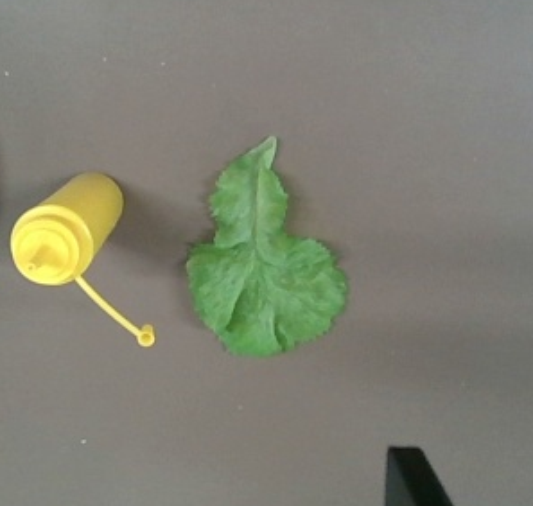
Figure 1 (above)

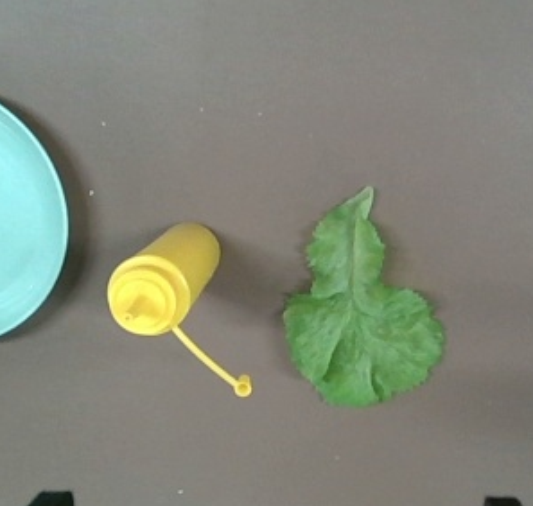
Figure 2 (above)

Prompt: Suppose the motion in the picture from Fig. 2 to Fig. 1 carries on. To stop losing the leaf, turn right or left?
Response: left

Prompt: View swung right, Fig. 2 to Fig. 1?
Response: yes

